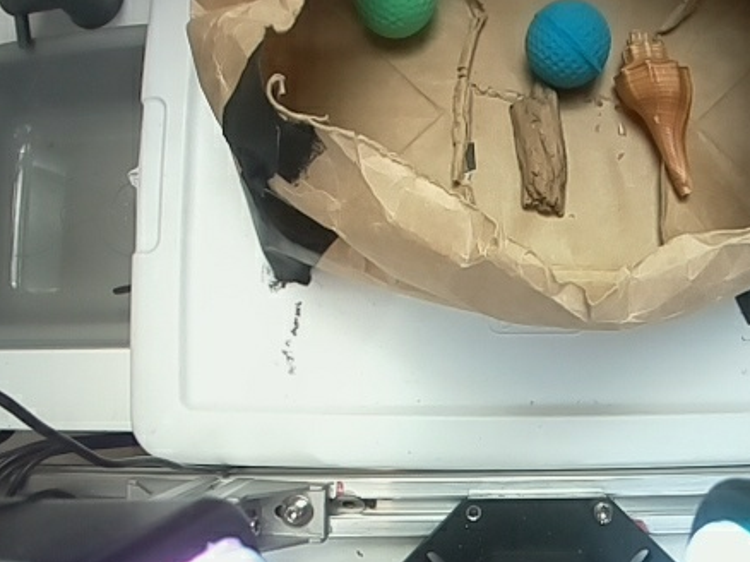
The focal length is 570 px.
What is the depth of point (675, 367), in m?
0.28
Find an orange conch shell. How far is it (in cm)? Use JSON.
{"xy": [656, 100], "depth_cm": 26.6}
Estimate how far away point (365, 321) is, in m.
0.28
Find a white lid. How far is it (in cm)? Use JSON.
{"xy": [540, 377], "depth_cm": 27.6}
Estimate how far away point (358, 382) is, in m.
0.28
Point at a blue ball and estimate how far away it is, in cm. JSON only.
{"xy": [569, 43], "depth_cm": 25.8}
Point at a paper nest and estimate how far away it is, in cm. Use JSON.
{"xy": [505, 257], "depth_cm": 16.8}
